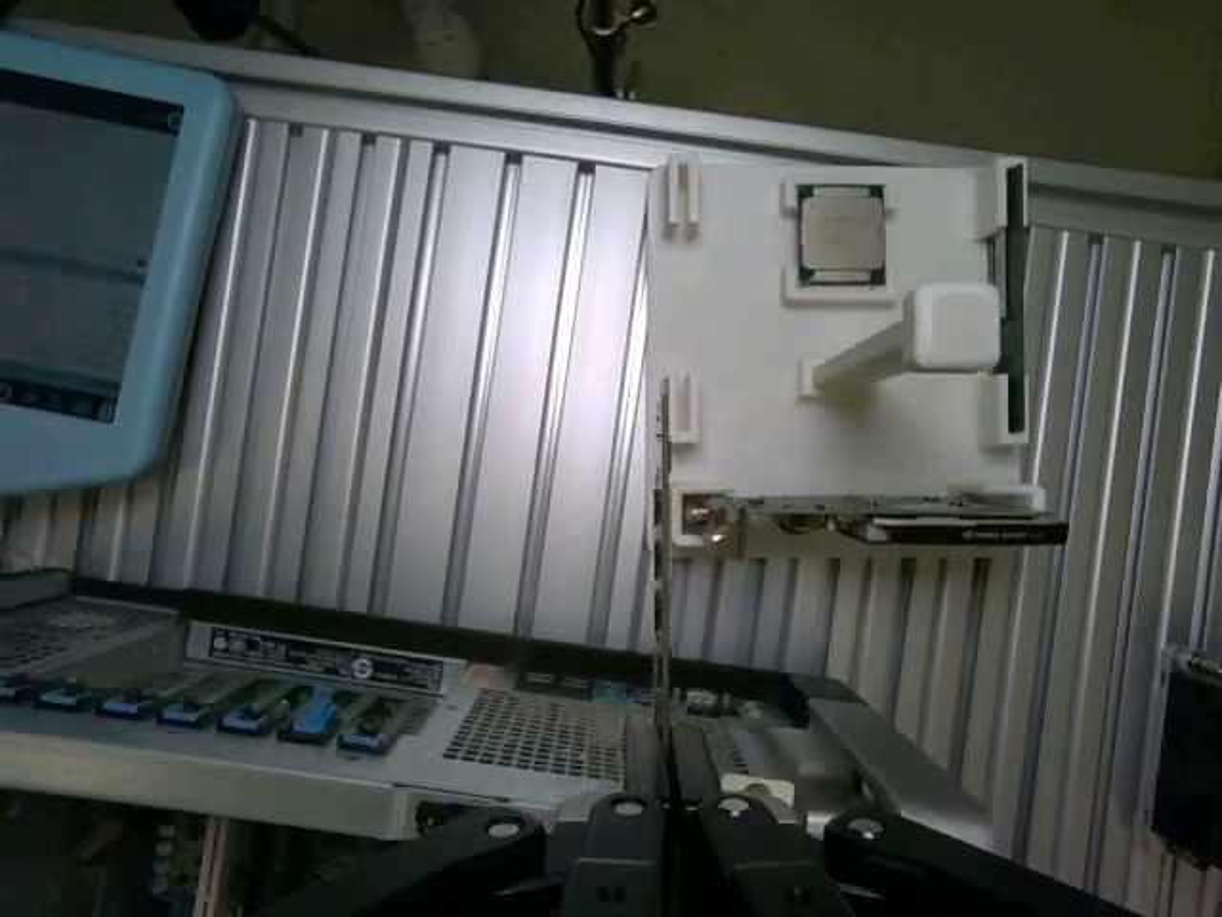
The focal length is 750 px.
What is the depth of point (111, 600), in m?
0.390
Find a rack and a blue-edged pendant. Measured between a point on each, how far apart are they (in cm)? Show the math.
Rack: at (762, 363), depth ≈ 39.2 cm
Blue-edged pendant: at (75, 247), depth ≈ 37.3 cm
Difference in the image plane ≈ 35.2 cm
Depth difference = 39.2 - 37.3 = 1.9 cm
Straight-line distance = √(difference in the image plane² + depth difference²) = √(35.2² + 1.9²) = 35.3 cm
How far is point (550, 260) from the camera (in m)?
0.404
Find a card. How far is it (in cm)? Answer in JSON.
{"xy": [900, 520], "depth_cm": 32.1}
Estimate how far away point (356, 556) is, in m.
0.394
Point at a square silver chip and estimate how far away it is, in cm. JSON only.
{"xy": [841, 228], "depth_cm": 38.4}
